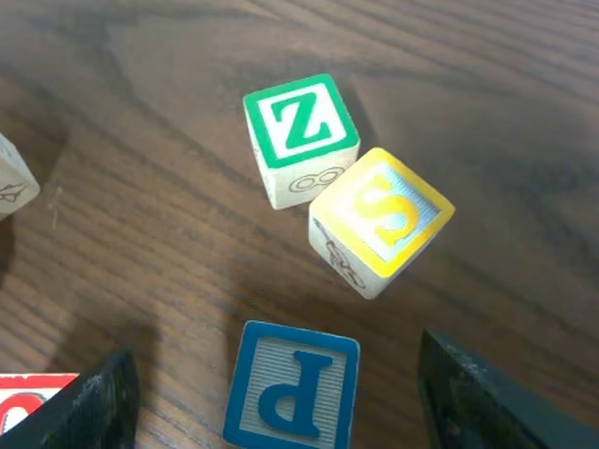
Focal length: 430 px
So how far away from us is the surface at column 336, row 248 in this picture (meters)? Digits only.
0.126
Is the gap between the camera and the surface at column 212, row 418 smaller than 0.07 m?
No
Determine the distance from the surface at column 336, row 248 to the surface at column 414, row 218. Give it in meters. Digits only.
0.023
Who's closer to the camera, the surface at column 448, row 257 or the surface at column 414, row 218?
surface at column 414, row 218
